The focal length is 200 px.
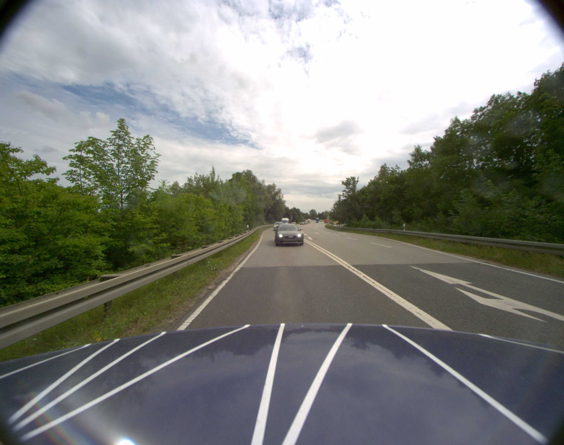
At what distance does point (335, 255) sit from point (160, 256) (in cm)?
739

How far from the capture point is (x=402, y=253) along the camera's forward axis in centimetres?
987

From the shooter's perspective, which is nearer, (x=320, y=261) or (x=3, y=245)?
(x=3, y=245)

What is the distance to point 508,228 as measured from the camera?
357 inches

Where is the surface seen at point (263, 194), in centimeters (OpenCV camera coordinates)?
(-487, -761, 4969)

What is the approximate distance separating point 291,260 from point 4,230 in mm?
7537

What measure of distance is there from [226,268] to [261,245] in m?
7.48

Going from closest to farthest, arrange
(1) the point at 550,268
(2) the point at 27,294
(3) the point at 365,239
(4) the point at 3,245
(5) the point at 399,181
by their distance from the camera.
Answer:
(4) the point at 3,245 < (2) the point at 27,294 < (1) the point at 550,268 < (3) the point at 365,239 < (5) the point at 399,181

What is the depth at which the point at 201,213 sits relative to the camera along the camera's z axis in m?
10.8

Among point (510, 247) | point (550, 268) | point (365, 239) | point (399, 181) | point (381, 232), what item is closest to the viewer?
point (550, 268)

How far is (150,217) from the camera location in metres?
6.80

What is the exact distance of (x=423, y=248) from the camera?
36.6ft

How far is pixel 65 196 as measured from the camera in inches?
182

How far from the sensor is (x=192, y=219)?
10117mm

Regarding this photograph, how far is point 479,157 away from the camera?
49.9 ft

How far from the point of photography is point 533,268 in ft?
20.1

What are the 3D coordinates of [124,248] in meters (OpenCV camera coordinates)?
(-4.85, 0.73, 6.05)

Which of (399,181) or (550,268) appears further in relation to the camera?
(399,181)

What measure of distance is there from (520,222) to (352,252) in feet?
22.3

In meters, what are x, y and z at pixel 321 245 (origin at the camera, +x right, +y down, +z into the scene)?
(2.62, 1.44, 13.56)

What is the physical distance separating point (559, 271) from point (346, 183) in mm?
36376

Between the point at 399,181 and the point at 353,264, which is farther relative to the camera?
the point at 399,181

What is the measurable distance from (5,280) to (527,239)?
597 inches
